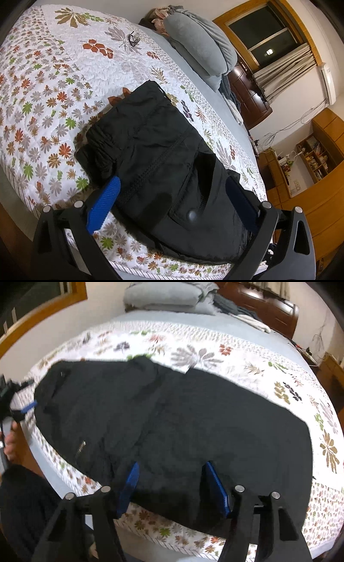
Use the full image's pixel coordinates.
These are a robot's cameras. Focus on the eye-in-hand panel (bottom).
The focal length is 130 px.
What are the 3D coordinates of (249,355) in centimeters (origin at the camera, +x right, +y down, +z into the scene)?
(31.0, -29.2, 39.7)

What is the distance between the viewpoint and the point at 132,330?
20.07 inches

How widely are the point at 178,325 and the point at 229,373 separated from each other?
478 mm

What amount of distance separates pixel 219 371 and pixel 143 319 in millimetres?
726

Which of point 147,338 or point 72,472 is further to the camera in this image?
point 147,338

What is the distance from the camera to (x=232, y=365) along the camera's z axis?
1.143ft

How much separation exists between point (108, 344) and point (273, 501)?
2.087ft

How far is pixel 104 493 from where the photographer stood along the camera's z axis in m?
0.067

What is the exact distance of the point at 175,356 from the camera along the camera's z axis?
37.1cm

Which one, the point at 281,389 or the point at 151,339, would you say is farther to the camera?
the point at 151,339

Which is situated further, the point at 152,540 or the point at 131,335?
the point at 131,335

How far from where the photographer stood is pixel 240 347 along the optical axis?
0.434m

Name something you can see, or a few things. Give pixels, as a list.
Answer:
- black fabric pants (172,420)

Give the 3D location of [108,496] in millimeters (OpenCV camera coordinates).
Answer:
(-39, 41, 67)

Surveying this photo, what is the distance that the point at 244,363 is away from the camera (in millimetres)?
359

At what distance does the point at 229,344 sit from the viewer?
441mm

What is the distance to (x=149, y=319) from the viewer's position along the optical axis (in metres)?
0.630

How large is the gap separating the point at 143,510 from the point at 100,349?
553 mm
